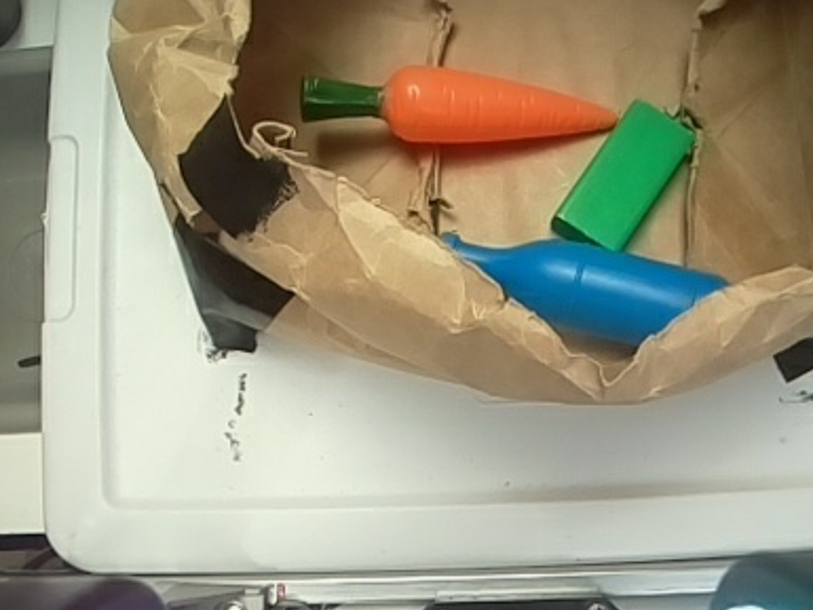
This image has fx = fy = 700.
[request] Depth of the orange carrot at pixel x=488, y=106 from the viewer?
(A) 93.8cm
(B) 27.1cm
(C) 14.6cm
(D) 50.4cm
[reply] (B)
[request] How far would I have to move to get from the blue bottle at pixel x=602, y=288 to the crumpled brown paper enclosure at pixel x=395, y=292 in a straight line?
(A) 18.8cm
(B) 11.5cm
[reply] (B)
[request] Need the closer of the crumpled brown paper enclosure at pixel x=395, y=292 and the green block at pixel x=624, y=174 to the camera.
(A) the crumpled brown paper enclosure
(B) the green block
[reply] (A)
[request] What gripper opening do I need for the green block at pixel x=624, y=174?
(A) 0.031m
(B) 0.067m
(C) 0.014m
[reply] (A)
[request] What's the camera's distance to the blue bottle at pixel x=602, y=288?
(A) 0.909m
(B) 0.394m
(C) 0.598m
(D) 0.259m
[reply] (D)
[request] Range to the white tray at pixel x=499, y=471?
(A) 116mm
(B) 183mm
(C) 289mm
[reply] (C)
